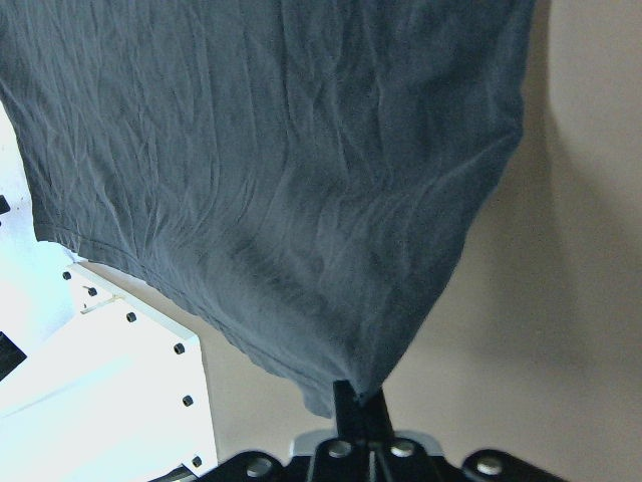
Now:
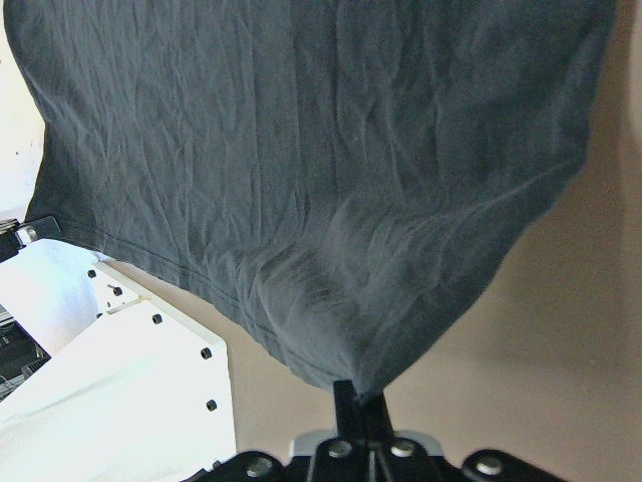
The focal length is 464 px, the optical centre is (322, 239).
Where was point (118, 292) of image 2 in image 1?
[93, 293]
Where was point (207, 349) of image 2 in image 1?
[180, 345]
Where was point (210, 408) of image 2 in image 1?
[186, 403]
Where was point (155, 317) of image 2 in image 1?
[130, 316]
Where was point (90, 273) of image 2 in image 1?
[65, 275]
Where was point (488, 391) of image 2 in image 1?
[443, 367]
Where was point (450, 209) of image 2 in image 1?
[397, 189]
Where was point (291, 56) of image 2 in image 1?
[242, 46]
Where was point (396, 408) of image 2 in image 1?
hidden
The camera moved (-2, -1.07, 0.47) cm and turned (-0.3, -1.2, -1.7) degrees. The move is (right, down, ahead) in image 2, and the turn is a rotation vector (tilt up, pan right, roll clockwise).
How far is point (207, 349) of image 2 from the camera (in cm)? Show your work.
Same point in image 1: (180, 345)
Lens distortion: small
Without the rotation = (180, 345) rotated by (0.3, 1.2, 1.7) degrees = (188, 338)
Shift in x = 188 - 207 = -19 px
Pixels from centre = 188 - 322 = -134 px
Depth = (focal length * move right - pixels from centre * move ahead) / shift = (464 * (-2) - (-134) * 0.47) / (-19) = (-928 - (-62.98)) / (-19) = -865.02 / (-19) = 45.5 cm
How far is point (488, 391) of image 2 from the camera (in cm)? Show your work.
Same point in image 1: (443, 367)
Lens distortion: small
Without the rotation = (443, 367) rotated by (0.3, 1.2, 1.7) degrees = (449, 369)
Shift in x = 449 - 488 = -39 px
Pixels from centre = 449 - 322 = 127 px
Depth = (focal length * move right - pixels from centre * move ahead) / shift = (464 * (-2) - 127 * 0.47) / (-39) = (-928 - 59.69) / (-39) = -987.69 / (-39) = 25.3 cm
